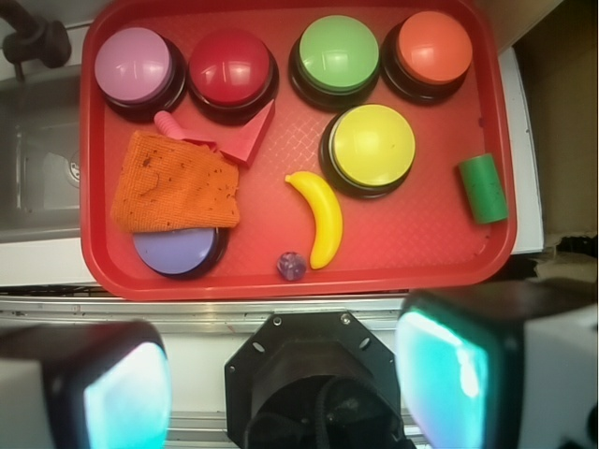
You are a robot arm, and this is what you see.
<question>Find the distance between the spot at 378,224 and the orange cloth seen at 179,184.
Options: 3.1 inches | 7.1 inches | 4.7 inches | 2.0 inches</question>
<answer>7.1 inches</answer>
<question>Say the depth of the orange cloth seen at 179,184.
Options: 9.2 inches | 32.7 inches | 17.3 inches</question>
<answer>9.2 inches</answer>
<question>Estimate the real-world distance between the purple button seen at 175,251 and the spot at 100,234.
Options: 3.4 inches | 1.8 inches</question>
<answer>3.4 inches</answer>
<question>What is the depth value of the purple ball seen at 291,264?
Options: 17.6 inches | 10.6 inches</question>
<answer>10.6 inches</answer>
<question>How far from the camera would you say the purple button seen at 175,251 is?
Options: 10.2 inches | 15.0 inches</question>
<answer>10.2 inches</answer>
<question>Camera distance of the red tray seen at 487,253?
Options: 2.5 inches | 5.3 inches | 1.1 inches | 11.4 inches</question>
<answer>11.4 inches</answer>
